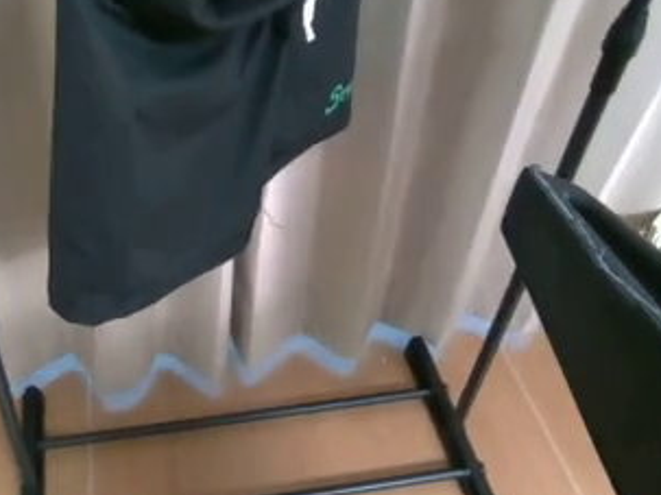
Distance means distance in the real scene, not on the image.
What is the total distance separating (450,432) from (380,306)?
0.847 feet

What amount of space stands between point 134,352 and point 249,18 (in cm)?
85.5

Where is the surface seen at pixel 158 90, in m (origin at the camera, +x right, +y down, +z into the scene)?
(-0.137, -0.125, 0.552)

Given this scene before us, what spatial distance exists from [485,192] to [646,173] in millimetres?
337

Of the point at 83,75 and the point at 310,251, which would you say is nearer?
the point at 83,75

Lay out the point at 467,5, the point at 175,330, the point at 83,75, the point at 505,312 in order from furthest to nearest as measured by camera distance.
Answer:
the point at 175,330 > the point at 505,312 > the point at 467,5 > the point at 83,75

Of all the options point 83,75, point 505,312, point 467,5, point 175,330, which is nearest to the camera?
point 83,75

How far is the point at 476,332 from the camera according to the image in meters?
1.56

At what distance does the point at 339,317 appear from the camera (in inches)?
52.96

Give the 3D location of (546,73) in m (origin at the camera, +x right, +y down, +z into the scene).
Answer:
(0.284, -0.237, 1.027)

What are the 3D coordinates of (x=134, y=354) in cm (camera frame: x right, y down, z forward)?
(-36.0, 19.5, 128.3)

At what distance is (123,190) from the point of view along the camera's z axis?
0.56 m

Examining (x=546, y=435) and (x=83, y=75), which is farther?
(x=546, y=435)

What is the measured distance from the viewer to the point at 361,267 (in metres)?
1.23

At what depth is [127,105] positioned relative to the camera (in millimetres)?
522

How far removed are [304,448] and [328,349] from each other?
0.20m

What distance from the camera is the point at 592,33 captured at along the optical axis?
1098mm

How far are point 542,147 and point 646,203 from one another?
0.864 ft

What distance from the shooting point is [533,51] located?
39.25 inches

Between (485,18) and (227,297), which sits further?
(227,297)

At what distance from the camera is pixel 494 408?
143.4cm

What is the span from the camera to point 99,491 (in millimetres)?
1193

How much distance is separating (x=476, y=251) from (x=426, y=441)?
0.36m
